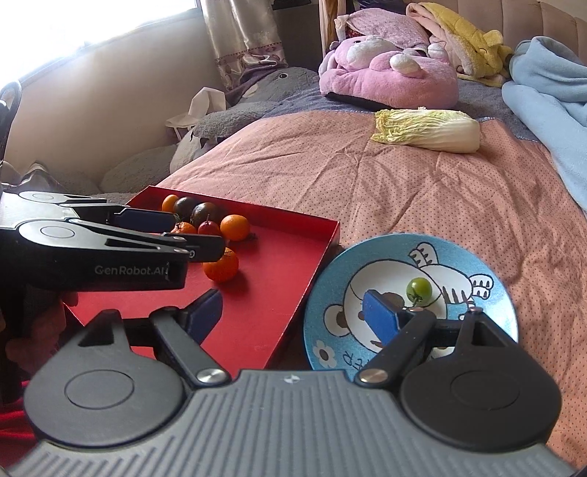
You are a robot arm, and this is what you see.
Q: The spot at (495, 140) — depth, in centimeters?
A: Around 41.3 centimeters.
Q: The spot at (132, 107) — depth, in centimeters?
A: Around 107.9 centimeters.
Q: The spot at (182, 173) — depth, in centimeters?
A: Around 49.5 centimeters.
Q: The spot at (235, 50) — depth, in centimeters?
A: Around 134.4 centimeters.
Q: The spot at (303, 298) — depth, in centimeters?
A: Around 22.7 centimeters.
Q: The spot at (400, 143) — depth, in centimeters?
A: Around 46.1 centimeters.
